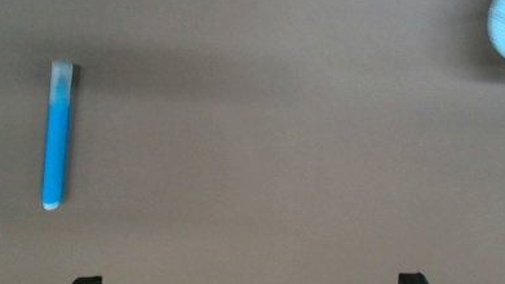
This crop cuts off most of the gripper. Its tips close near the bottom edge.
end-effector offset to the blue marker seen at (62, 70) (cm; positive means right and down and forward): [-16.3, -5.7, 24.0]
